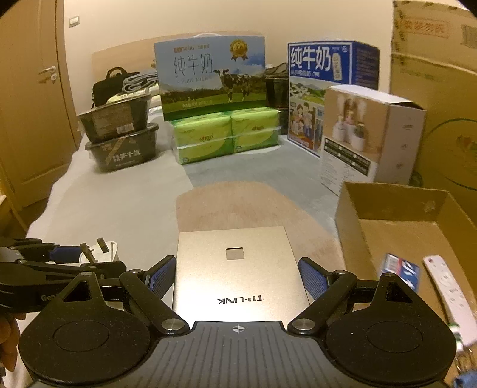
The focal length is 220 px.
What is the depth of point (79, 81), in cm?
108.9
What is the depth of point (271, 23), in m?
1.303
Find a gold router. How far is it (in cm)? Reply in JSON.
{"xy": [238, 263], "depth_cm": 13.1}
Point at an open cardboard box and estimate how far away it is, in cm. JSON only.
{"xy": [396, 229], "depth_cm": 27.4}
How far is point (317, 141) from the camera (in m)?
0.478
